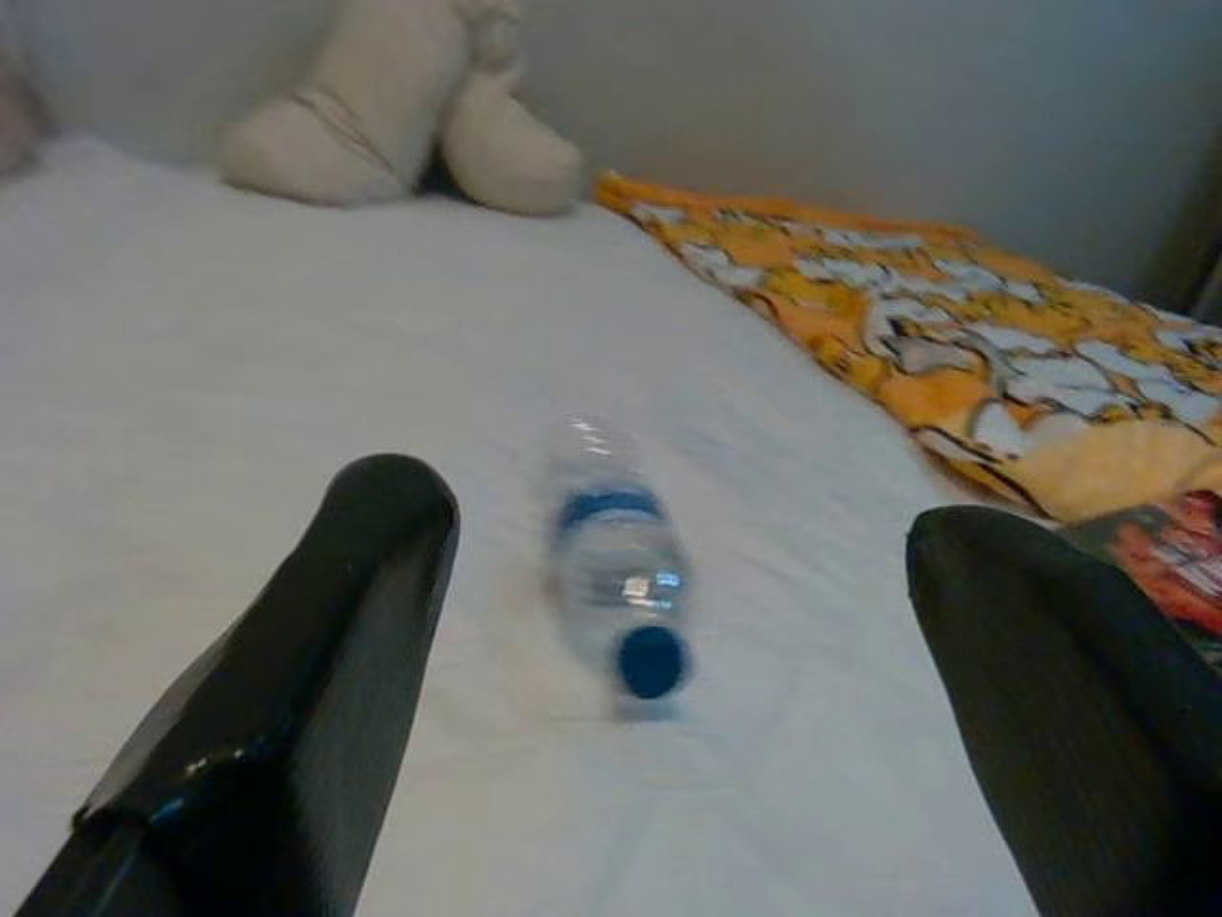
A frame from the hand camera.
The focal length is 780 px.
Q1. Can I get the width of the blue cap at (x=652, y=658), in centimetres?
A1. roughly 2.8 centimetres

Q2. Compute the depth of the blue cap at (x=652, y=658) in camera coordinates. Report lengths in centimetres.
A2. About 32.1 centimetres from the camera.

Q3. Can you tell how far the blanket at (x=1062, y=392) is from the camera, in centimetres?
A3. Somewhere near 76.1 centimetres.

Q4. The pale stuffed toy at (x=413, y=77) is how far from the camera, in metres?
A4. Its depth is about 1.021 metres.

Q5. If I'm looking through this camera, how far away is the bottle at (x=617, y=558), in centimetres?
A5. Somewhere near 35.9 centimetres.

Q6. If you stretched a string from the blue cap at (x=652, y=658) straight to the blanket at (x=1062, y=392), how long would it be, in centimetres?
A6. roughly 62.6 centimetres

